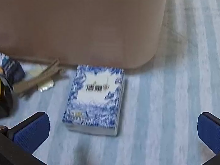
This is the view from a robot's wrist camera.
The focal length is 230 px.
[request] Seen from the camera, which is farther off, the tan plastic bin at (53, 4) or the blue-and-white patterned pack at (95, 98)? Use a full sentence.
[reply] Between the tan plastic bin at (53, 4) and the blue-and-white patterned pack at (95, 98), the greater distance from the camera belongs to the blue-and-white patterned pack.
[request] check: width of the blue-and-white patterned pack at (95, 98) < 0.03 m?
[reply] No
